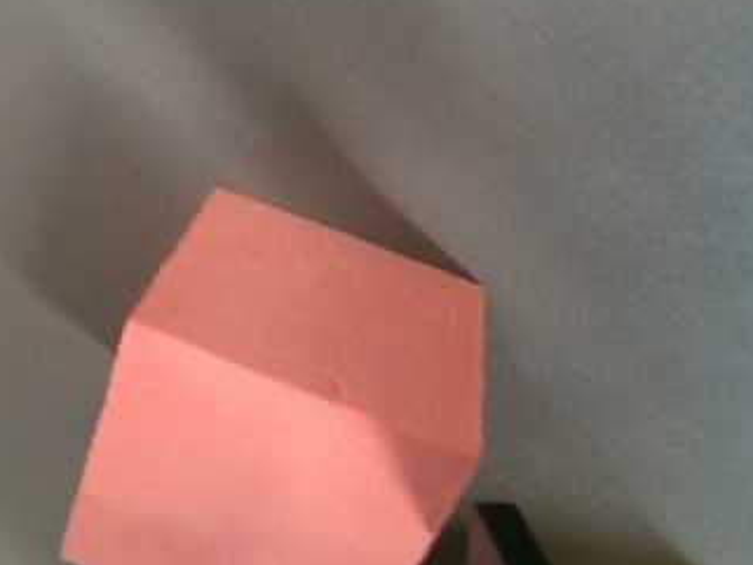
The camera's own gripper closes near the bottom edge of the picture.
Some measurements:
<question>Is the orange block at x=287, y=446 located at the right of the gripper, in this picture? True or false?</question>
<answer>True.</answer>
